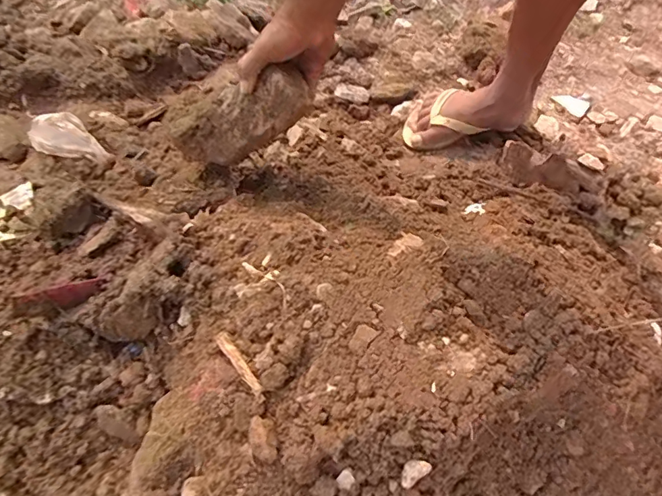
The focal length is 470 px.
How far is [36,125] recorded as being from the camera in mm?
773

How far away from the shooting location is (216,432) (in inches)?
17.78

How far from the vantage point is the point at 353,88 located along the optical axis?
0.951 metres

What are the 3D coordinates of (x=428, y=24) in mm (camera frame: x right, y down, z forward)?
(232, -532, 1106)

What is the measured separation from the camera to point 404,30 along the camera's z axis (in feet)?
3.557

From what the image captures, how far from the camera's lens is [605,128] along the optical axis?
91.3cm

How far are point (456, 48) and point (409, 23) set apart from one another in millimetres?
140

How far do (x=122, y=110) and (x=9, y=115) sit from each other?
16.7 cm

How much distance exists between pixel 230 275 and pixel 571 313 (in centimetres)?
37.0

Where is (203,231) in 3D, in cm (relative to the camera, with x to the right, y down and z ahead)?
(-15.4, -2.0, 58.7)

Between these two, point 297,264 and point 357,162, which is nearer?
point 297,264

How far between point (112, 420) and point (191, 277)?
0.193m

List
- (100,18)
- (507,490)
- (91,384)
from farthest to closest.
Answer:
(100,18)
(91,384)
(507,490)

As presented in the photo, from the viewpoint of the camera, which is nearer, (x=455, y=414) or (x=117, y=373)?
(x=455, y=414)

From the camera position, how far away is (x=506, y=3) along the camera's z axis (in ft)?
3.585

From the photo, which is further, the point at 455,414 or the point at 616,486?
the point at 616,486

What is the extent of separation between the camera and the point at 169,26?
954mm

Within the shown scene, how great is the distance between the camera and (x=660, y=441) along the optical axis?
50.3 centimetres

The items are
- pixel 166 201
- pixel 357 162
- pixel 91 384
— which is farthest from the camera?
pixel 357 162

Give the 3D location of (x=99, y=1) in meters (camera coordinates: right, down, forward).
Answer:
(-0.537, -0.575, 1.143)

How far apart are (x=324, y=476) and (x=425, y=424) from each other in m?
0.105

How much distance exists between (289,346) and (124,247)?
0.306 metres

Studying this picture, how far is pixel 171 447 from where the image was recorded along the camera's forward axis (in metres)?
0.482
